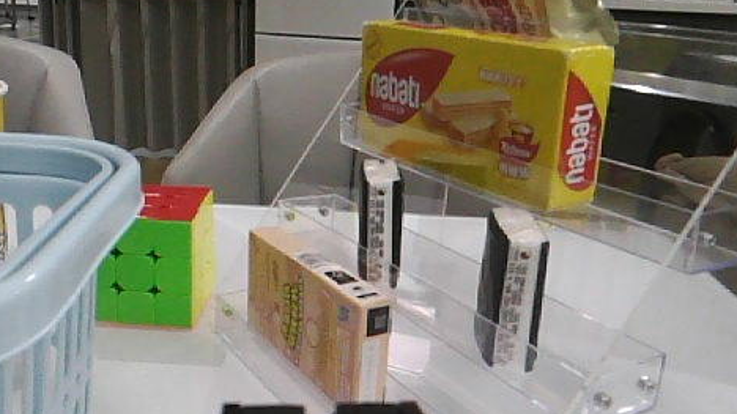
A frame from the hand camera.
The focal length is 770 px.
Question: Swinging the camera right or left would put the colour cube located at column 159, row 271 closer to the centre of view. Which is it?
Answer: Left

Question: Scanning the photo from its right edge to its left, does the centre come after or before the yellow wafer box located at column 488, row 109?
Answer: After

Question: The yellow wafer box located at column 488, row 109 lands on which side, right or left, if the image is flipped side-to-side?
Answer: Left

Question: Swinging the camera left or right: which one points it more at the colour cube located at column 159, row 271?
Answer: Left

